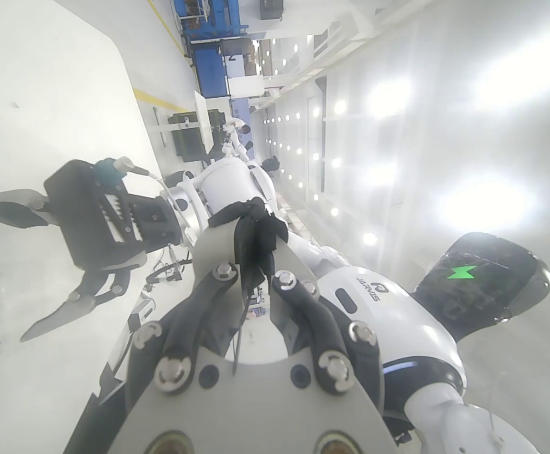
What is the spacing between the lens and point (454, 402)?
1.193 ft

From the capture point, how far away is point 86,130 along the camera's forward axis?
39.8 cm

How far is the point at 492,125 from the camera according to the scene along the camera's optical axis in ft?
11.377

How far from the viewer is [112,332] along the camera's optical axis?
39.4 cm

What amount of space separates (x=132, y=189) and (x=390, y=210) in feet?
18.025

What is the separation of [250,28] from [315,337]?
260.15 inches

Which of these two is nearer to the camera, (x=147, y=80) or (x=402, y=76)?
(x=147, y=80)

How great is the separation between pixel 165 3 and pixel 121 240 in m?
5.668

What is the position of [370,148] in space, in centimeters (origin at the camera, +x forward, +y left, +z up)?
(522.6, -223.1, 188.4)

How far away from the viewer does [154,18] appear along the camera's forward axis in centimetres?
299.7

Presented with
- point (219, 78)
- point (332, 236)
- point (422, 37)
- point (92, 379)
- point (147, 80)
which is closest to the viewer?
point (92, 379)

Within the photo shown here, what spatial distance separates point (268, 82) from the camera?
6315 millimetres

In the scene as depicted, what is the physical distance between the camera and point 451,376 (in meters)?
0.401

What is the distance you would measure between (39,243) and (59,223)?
250 mm

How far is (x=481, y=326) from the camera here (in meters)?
0.507

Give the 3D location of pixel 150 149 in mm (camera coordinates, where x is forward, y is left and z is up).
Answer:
(698, 433, 269)

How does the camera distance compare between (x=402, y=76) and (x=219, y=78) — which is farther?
(x=219, y=78)

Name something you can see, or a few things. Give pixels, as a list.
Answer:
- thin black strip [239, 328]
